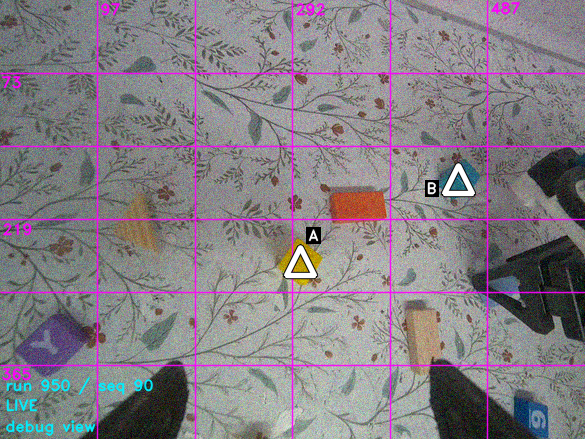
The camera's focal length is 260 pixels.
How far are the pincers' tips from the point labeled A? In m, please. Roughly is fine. 0.15
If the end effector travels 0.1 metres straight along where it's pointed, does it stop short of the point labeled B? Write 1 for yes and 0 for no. 1
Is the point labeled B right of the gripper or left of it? right
